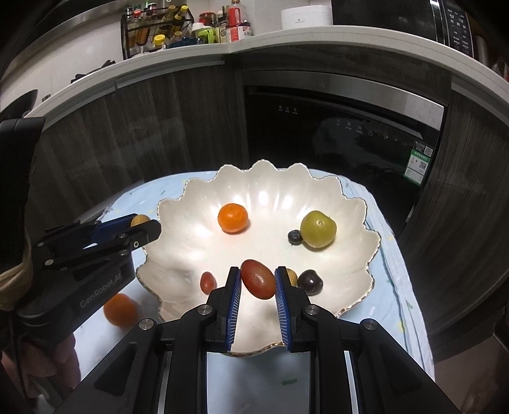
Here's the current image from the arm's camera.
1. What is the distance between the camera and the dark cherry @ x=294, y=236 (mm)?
262 millimetres
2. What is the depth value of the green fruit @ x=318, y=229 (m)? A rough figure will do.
0.23 metres
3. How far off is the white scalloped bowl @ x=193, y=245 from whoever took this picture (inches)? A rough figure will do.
11 inches
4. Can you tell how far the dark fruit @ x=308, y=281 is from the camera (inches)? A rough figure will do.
8 inches
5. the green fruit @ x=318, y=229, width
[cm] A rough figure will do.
5 centimetres
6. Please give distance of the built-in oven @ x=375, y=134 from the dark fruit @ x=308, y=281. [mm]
336 millimetres
